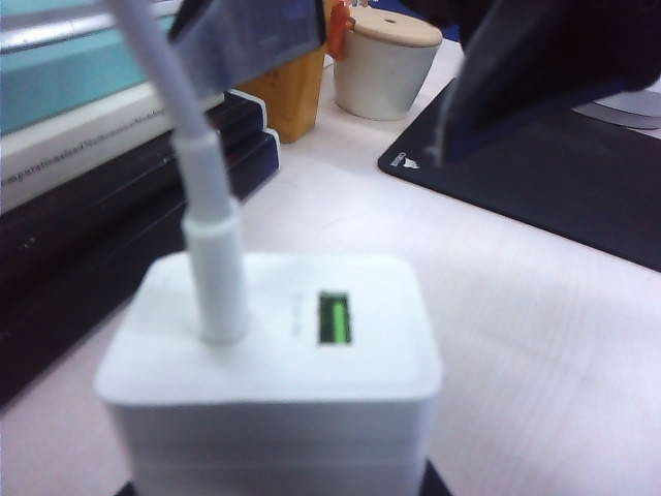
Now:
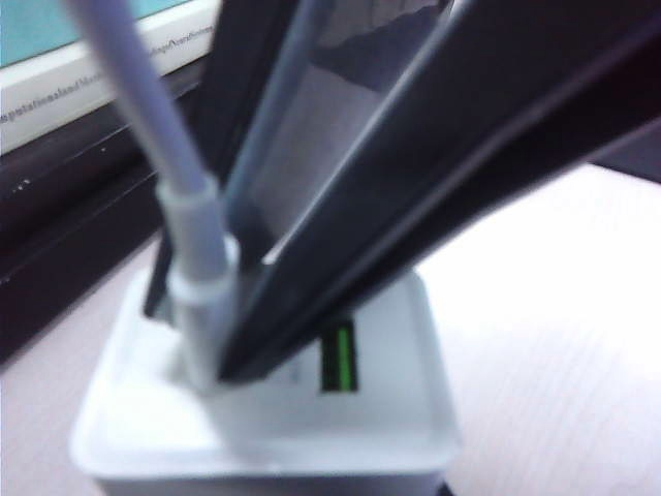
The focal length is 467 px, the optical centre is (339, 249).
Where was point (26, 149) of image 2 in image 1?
[31, 207]
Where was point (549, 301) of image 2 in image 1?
[511, 358]
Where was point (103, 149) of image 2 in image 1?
[104, 206]
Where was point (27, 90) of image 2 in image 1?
[35, 152]
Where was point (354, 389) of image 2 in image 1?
moved
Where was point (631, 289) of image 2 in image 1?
[584, 349]
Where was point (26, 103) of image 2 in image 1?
[33, 164]
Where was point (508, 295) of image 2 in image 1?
[474, 352]
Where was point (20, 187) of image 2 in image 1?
[26, 245]
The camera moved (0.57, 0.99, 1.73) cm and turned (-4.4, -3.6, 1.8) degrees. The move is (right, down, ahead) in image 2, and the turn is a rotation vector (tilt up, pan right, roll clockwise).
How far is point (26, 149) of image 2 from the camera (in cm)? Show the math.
Same point in image 1: (31, 207)
Lens distortion: small
Corrected for the turn = (31, 207) rotated by (4.4, 3.6, -1.8) degrees = (67, 182)
Disparity in x = 67 - 26 = 41 px
Pixels from centre = 67 - 339 = -272 px
Depth = (focal length × move right - pixels from centre × move ahead) / disparity = (467 × 0.57 - (-272) × 1.73) / 41 = (266.19 - (-470.56)) / 41 = 736.75 / 41 = 18.0 cm
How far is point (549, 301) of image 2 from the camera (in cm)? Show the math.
Same point in image 1: (511, 358)
Lens distortion: small
Corrected for the turn = (511, 358) rotated by (4.4, 3.6, -1.8) degrees = (545, 317)
Disparity in y = 317 - 301 = 16 px
Pixels from centre = 317 - 249 = 68 px
Depth = (focal length × move down - pixels from centre × move ahead) / disparity = (467 × 0.99 - 68 × 1.73) / 16 = (462.33 - 117.64) / 16 = 344.69 / 16 = 21.5 cm
